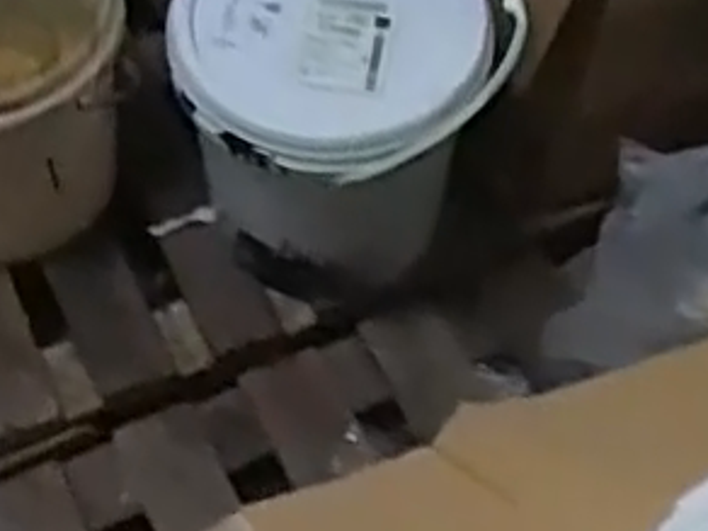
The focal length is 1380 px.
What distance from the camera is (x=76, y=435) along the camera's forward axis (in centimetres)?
125.5

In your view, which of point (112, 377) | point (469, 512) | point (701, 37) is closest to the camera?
point (469, 512)

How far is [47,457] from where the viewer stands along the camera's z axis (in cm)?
124.6

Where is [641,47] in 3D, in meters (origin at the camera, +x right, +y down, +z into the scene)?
(0.243, -0.186, 1.201)

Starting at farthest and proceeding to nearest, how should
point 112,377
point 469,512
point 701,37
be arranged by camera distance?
point 112,377
point 701,37
point 469,512

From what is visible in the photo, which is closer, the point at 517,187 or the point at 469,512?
the point at 469,512

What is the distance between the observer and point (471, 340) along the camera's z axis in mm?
1351

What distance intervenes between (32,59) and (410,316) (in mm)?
447

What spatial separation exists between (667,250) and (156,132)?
49.2 centimetres

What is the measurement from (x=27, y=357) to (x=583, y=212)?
537mm

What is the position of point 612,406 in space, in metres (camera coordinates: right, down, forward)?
(0.157, 0.086, 0.864)

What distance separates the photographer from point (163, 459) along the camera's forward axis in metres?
1.273

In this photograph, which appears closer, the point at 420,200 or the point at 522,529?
the point at 522,529

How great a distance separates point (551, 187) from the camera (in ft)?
4.397

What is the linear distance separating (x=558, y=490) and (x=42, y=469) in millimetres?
574

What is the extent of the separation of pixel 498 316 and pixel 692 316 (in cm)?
28.4

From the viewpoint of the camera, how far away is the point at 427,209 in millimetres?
1343

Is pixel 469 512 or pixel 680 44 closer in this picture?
pixel 469 512

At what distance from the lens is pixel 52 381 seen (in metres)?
1.258

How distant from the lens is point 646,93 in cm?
123.2

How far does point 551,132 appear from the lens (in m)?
1.316

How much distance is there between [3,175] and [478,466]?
0.530 m

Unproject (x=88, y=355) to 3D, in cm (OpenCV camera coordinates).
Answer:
(-25.3, 8.6, 130.5)
